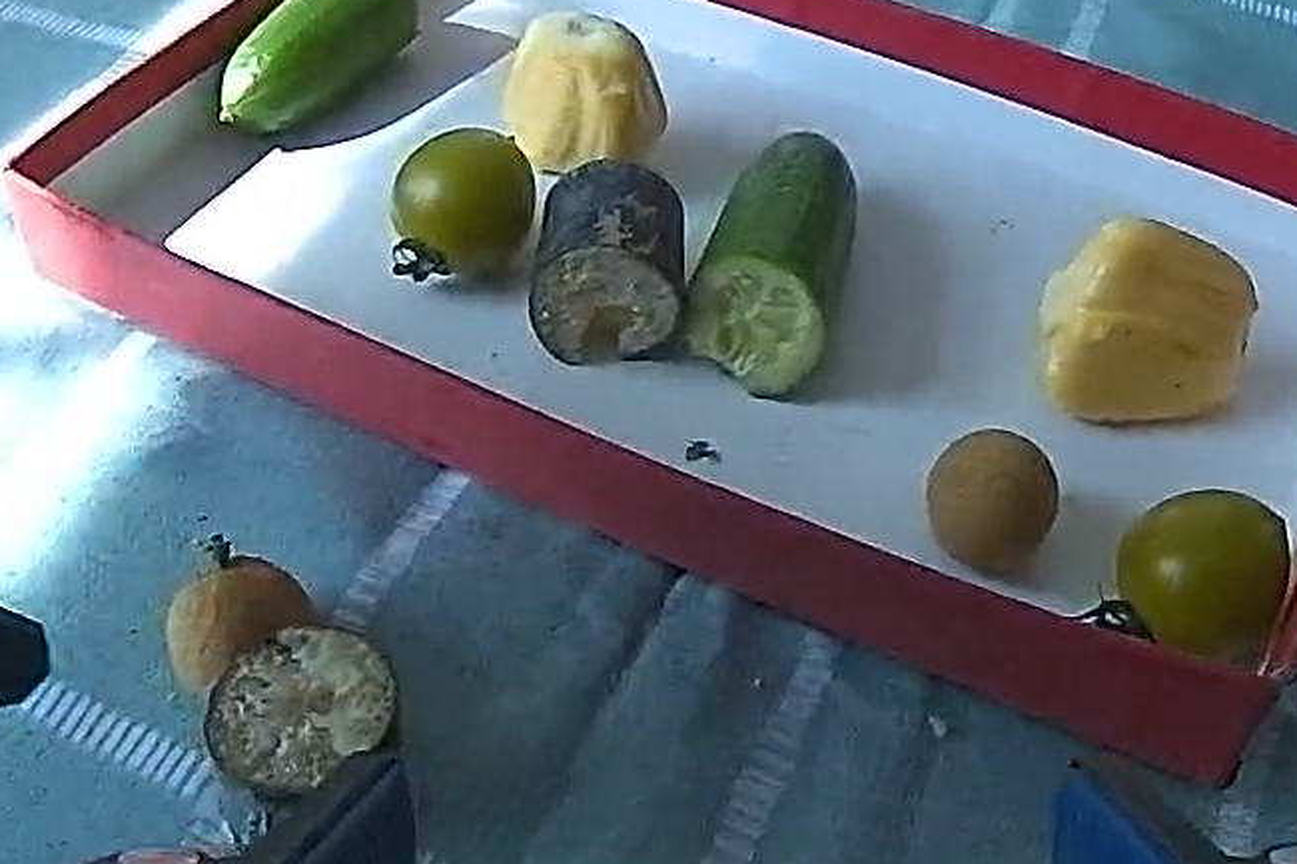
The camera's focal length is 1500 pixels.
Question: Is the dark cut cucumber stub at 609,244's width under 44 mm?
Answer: Yes

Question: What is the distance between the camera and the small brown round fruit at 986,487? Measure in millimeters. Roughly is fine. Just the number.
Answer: 298

